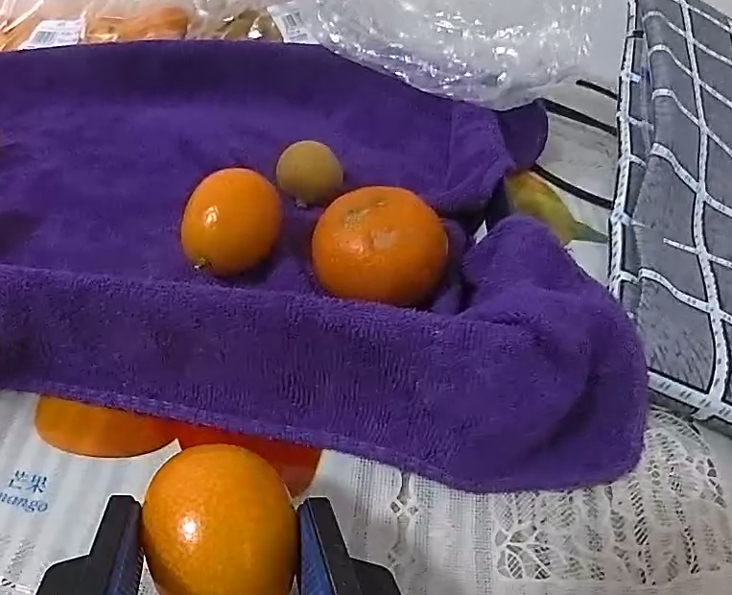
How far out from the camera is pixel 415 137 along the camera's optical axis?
27.0 cm

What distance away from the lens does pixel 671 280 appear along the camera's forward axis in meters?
0.192

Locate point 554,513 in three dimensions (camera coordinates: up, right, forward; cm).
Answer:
(-5.4, 5.2, 14.4)

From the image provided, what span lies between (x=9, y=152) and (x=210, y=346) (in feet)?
0.646

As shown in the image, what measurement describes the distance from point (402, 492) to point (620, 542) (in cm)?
6.2

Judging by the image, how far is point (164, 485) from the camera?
0.336 ft

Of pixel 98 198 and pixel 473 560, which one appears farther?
pixel 98 198

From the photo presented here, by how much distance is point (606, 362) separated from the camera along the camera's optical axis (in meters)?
0.147

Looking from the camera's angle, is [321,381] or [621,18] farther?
[621,18]

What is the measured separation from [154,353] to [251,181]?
0.229 ft

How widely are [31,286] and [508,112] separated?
0.209 meters

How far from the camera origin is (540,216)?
25.7cm

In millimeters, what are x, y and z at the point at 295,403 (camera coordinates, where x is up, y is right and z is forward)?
(-26, -17, 145)

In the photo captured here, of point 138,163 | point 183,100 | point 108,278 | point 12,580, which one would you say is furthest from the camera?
point 183,100

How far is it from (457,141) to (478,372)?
0.126 meters

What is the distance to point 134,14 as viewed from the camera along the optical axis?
1.136ft

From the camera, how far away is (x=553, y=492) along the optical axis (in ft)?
0.487

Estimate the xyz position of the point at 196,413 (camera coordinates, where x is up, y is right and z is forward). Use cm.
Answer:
(-3.0, -4.4, 14.9)

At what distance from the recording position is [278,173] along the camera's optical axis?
0.742ft

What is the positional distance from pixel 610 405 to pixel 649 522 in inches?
1.36

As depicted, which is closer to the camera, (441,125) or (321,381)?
(321,381)

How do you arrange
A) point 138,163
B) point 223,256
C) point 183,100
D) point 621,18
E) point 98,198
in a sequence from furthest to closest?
point 621,18 → point 183,100 → point 138,163 → point 98,198 → point 223,256

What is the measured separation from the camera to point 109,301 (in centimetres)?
13.6
